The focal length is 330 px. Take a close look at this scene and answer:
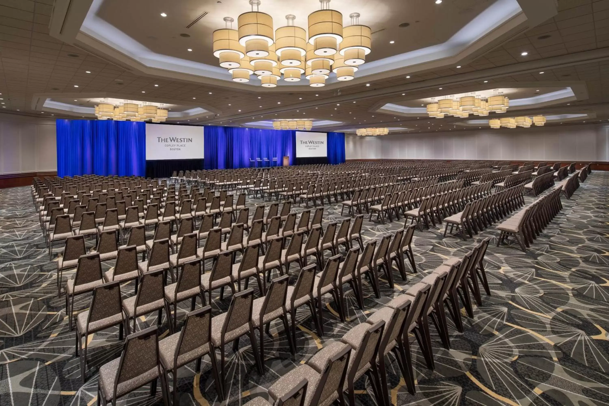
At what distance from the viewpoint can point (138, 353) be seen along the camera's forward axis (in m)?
2.17

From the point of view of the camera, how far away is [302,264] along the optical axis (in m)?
5.14

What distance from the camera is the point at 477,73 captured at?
9.66m

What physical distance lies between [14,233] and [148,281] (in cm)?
725

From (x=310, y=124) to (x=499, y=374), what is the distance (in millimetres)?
20456

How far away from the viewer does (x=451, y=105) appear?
13141mm

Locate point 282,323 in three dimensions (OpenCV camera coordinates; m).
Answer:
(-0.26, 1.39, 3.79)

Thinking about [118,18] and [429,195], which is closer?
[118,18]

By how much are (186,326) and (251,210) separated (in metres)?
8.71

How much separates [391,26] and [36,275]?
844 cm

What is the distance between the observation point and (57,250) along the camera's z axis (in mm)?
6535

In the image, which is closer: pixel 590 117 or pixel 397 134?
pixel 590 117

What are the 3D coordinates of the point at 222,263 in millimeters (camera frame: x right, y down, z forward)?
(-946, 701, 3803)

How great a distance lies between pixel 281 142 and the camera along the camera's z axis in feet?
106

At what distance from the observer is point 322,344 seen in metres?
3.34

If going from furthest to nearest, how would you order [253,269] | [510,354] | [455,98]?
[455,98] → [253,269] → [510,354]

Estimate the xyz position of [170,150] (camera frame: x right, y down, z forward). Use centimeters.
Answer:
(-957, -371, 2342)

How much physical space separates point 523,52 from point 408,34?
105 inches

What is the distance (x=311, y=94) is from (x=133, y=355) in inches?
490

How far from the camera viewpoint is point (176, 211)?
811 cm

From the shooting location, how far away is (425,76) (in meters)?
10.3

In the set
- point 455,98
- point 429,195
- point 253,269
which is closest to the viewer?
point 253,269

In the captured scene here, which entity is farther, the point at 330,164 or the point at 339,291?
the point at 330,164
